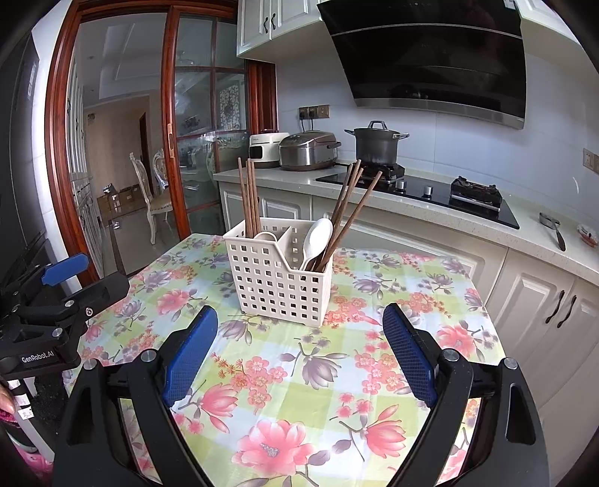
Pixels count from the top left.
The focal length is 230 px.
(1) What is the distance between pixel (330,55) and pixel (215,142), measured point to point?
A: 98.5 cm
B: 39.4 cm
C: 62.3 cm
Solution: A
(2) How far does pixel (365,380) lie from the point of view of this shot?
A: 56.3 cm
B: 25.8 cm
C: 38.1 cm
Solution: B
(3) need distance pixel (254,435) to pixel (273,58)
A: 124.7 cm
B: 189.1 cm
Solution: B
(4) If you measured straight from pixel (196,384) to pixel (365,380) with a ruler, what would you get?
A: 42.2 cm
B: 22.6 cm
C: 79.0 cm
Solution: B
(5) Is pixel (250,226) or pixel (254,435) the nearer one?
A: pixel (254,435)
B: pixel (250,226)
Solution: A
